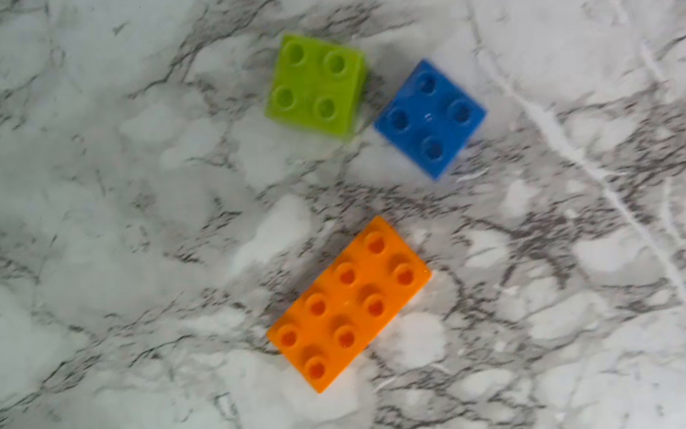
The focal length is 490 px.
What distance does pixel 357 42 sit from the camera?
20.0 cm

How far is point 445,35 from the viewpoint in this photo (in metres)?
0.194

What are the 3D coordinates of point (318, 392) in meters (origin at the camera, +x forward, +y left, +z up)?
(0.206, 0.008, -0.068)

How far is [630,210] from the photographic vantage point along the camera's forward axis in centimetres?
18.3

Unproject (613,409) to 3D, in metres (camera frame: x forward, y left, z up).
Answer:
(0.186, -0.109, -0.073)

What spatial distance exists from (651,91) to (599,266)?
0.231 feet

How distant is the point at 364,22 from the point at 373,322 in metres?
0.114

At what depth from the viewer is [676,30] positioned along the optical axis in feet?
0.584

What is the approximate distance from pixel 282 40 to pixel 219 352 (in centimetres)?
12.0

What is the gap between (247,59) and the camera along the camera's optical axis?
0.682ft

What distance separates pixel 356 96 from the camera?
189 millimetres

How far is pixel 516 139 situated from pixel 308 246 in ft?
0.311

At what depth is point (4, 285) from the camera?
0.227 metres

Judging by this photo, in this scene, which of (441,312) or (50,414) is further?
(50,414)

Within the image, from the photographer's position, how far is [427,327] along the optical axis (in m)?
0.198

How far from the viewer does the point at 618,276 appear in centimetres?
18.4

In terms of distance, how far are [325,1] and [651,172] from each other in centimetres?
14.9

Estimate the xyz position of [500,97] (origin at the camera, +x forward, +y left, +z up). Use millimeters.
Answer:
(191, -65, 45)

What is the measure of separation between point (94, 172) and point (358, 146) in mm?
111

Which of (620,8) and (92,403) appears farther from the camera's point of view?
(92,403)

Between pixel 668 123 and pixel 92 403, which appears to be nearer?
pixel 668 123
